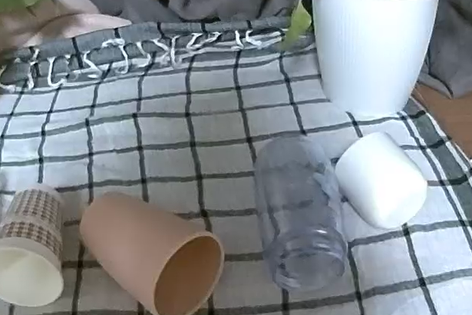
Tapping the tan cup at 157,256 on its right edge sends it which way, toward the centre or away from the centre of the image? Answer: Away from the centre
Mirror the photo across its vertical centre line. From the patterned paper cup at 21,263, which way is the tan cup at 157,256 now, right or left? Answer: Left
If you stood in front of the camera looking at it, would the patterned paper cup at 21,263 be on your right? Answer: Yes
